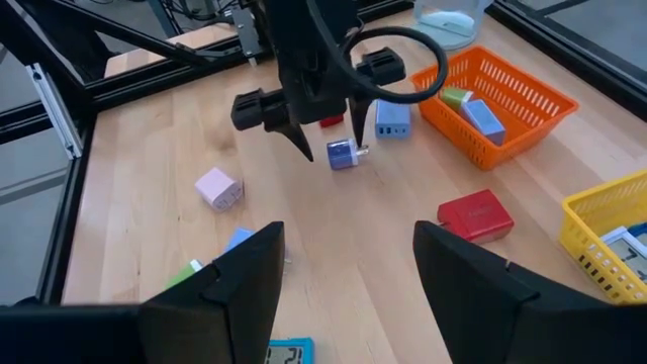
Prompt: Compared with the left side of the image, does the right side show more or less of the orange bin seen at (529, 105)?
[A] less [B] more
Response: [B]

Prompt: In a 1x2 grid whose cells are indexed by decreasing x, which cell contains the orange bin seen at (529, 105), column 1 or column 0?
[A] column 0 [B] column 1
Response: [A]

